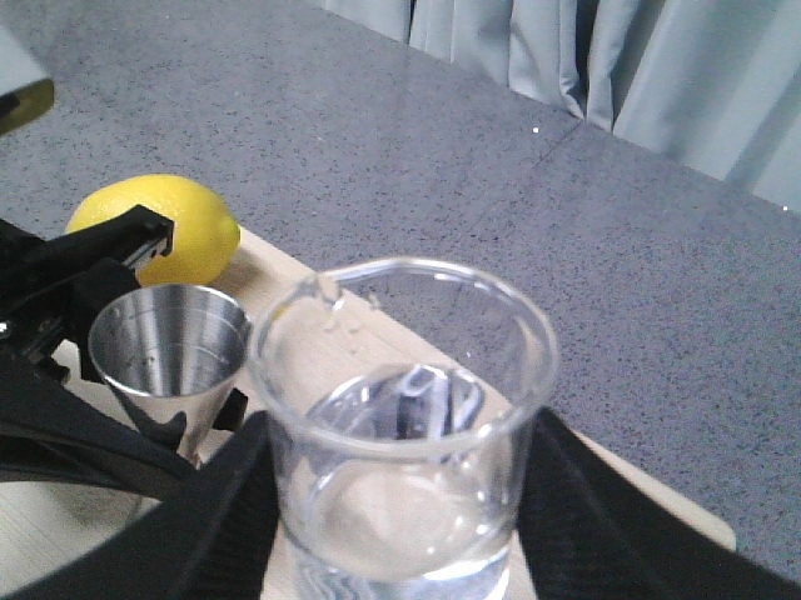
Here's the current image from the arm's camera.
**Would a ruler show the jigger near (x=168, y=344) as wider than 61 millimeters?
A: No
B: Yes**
A

